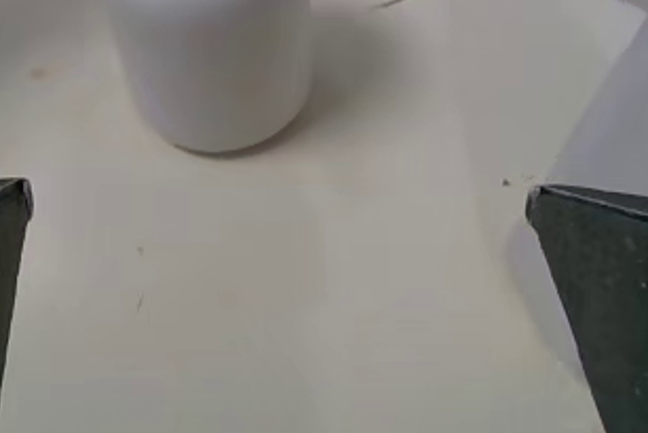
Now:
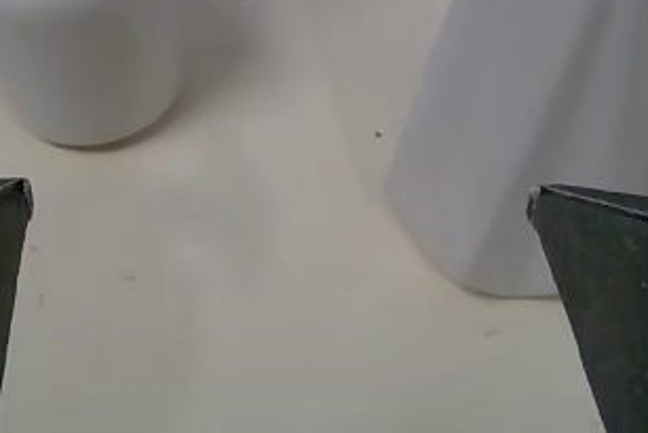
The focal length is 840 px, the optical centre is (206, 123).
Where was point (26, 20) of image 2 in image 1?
[157, 26]
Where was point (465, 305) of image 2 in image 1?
[575, 386]
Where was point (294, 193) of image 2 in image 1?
[409, 232]
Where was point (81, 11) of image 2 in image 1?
[213, 24]
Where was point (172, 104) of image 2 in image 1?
[296, 117]
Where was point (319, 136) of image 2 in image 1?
[445, 173]
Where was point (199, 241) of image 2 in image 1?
[303, 269]
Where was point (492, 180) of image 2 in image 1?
hidden
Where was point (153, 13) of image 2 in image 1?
[287, 30]
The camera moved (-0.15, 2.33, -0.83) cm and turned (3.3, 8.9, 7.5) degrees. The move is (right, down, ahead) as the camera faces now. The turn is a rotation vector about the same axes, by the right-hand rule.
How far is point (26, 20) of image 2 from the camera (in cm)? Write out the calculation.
In image 1: (157, 26)
Lens distortion: small
With the camera's turn undone = (157, 26) rotated by (-3.3, -8.9, -7.5) degrees = (15, 89)
Parallax in y = 89 - 20 = 69 px
Pixels from centre = 89 - 123 = -34 px
Depth = (focal length * move down - pixels from centre * move ahead) / parallax = (840 * 2.33 - (-34) * (-0.83)) / 69 = (1957.2 - 28.22) / 69 = 1928.98 / 69 = 28.0 cm
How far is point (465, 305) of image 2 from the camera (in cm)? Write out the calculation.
In image 1: (575, 386)
Lens distortion: small
With the camera's turn undone = (575, 386) rotated by (-3.3, -8.9, -7.5) degrees = (466, 383)
Parallax in y = 383 - 305 = 78 px
Pixels from centre = 383 - 123 = 260 px
Depth = (focal length * move down - pixels from centre * move ahead) / parallax = (840 * 2.33 - 260 * (-0.83)) / 78 = (1957.2 - (-215.8)) / 78 = 2173 / 78 = 27.9 cm
